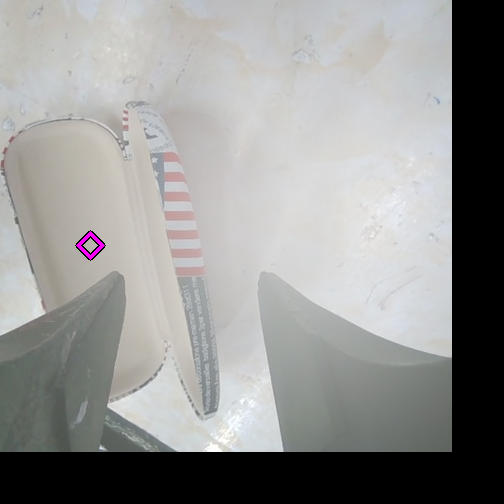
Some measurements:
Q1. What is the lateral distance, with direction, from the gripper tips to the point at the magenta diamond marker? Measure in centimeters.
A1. Looks like 5.7 centimeters to the left.

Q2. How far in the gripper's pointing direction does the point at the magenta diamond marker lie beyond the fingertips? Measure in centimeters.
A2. About 4.1 centimeters.

